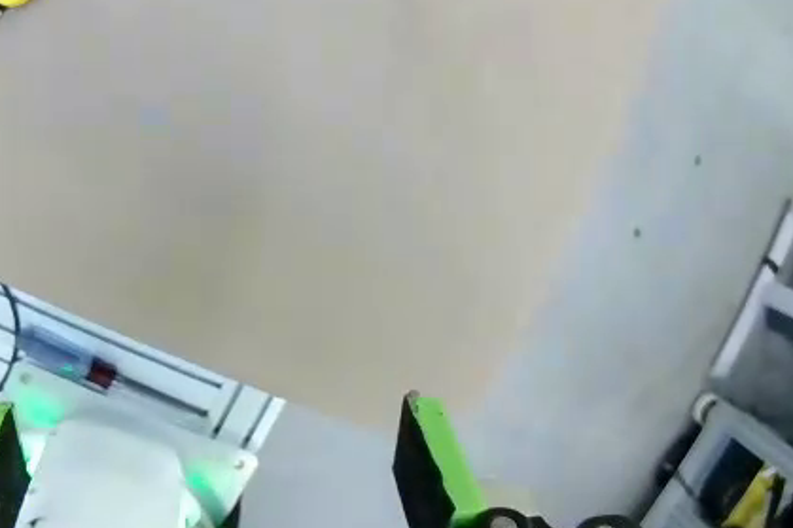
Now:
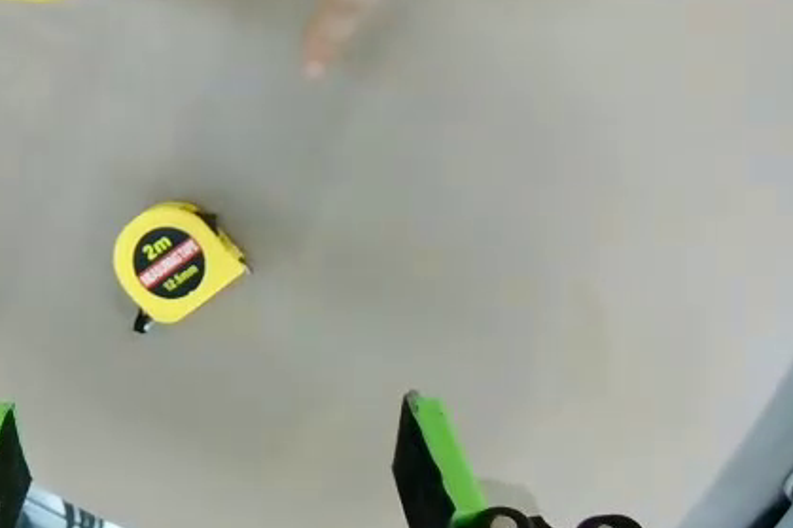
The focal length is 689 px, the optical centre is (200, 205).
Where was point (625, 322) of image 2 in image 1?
[450, 9]
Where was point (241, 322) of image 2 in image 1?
[79, 11]
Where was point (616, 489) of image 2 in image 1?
[481, 202]
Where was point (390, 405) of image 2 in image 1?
[227, 92]
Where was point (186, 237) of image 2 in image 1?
out of view
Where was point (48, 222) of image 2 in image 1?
out of view
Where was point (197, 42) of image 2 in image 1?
out of view
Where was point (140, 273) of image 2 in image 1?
out of view
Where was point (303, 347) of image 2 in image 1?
[138, 32]
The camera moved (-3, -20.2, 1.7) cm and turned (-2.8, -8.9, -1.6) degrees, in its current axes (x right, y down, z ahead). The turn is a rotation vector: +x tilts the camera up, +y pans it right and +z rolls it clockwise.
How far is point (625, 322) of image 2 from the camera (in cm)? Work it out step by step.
In image 1: (450, 9)
Lens distortion: too large to triangulate
Estimated depth ≈ 34.3 cm
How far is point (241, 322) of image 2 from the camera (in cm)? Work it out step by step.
In image 1: (79, 11)
Lens distortion: small
Corrected for the turn = (79, 11) rotated by (2.8, 8.9, 1.6) degrees = (192, -25)
Shift in y = -25 − 322 = -347 px
Pixels from centre = -25 − 205 = -230 px
Depth = (focal length × move down − pixels from centre × move ahead) ÷ shift = (689 × (-20.2) − (-230) × 1.7) ÷ (-347) = (-13917.8 − (-391)) ÷ (-347) = -13526.8 ÷ (-347) = 39.0 cm
